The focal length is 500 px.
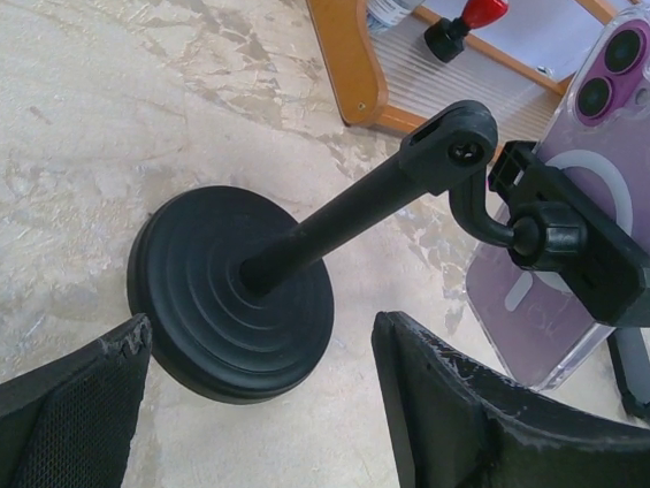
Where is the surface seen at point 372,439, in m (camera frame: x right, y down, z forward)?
(0.025, 0.106, 0.272)

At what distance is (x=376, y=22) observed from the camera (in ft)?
1.376

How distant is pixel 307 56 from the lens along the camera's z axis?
39.1cm

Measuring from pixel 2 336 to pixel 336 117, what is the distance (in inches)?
10.75

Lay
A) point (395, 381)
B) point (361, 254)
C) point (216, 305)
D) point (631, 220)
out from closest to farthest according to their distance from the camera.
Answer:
point (395, 381)
point (631, 220)
point (216, 305)
point (361, 254)

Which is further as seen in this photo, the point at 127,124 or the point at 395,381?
the point at 127,124

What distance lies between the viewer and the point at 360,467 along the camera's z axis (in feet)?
0.852

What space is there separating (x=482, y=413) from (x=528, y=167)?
156 millimetres

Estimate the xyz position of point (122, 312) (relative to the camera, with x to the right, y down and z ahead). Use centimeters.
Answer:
(-8.9, 3.0, 21.2)

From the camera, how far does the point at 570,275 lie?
18.7 centimetres

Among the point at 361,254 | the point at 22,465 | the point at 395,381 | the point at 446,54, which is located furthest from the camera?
the point at 446,54

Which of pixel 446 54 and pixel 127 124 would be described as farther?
pixel 446 54

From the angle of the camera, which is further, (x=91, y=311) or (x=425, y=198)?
(x=425, y=198)

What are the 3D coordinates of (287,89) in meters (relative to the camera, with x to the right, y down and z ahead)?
(-0.028, -0.112, 0.355)

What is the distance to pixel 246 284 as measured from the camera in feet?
0.770

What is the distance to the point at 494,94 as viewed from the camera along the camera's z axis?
591 mm

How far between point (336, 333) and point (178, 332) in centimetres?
10.5

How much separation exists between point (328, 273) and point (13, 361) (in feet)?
0.523

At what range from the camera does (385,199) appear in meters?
0.176

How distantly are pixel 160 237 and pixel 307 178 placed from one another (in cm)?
13.0

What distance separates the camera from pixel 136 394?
0.422ft

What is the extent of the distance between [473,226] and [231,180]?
15.1 centimetres

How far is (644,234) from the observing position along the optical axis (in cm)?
17.0
